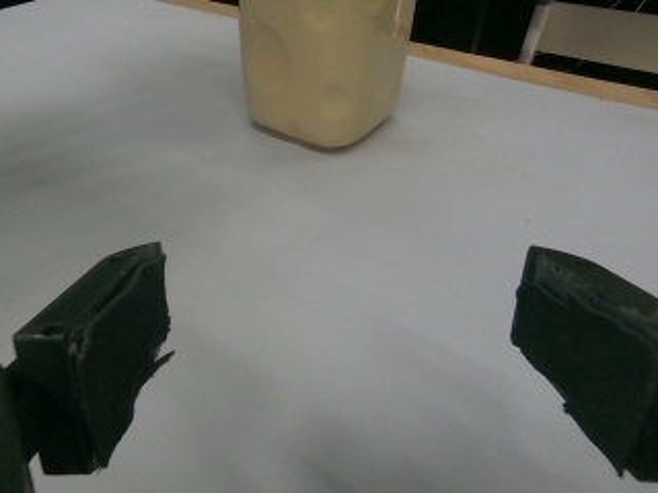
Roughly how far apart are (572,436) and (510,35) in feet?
5.40

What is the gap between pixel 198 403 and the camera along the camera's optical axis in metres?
0.15

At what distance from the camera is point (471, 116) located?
31.9 centimetres

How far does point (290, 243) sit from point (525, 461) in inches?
4.94

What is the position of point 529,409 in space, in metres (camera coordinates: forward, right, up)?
(0.157, 0.068, -0.056)

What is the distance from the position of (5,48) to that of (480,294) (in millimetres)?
461

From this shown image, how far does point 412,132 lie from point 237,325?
185 mm

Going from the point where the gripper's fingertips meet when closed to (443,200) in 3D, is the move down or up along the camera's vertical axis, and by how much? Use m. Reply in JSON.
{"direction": "up", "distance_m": 0.031}

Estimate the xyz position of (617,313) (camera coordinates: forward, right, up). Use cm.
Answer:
(7.2, 4.5, -1.0)

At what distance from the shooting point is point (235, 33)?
43.5 centimetres

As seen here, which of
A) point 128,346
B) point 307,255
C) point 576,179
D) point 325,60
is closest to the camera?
point 128,346

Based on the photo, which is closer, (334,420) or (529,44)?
(334,420)

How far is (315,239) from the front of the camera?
8.49 inches

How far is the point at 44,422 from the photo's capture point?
2.45 inches

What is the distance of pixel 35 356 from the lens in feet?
0.20

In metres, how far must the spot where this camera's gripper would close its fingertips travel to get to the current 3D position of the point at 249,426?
0.07

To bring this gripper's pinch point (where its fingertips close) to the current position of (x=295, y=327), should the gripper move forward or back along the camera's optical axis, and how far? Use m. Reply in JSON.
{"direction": "forward", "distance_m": 0.064}

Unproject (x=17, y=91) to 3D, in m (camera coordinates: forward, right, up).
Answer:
(0.323, -0.239, 0.119)

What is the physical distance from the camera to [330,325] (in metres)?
0.18

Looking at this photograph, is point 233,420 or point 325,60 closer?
point 233,420

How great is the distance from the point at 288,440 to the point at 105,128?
0.797ft

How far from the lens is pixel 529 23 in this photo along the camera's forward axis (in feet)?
4.85

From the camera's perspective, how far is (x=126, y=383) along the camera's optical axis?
7.4 cm

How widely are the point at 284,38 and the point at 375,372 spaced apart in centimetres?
17.5

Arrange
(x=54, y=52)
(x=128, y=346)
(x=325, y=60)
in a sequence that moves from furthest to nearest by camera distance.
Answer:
(x=54, y=52), (x=325, y=60), (x=128, y=346)

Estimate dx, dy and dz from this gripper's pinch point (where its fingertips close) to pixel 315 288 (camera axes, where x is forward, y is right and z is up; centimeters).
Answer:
(7.9, -0.6, -1.2)

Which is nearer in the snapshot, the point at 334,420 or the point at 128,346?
the point at 128,346
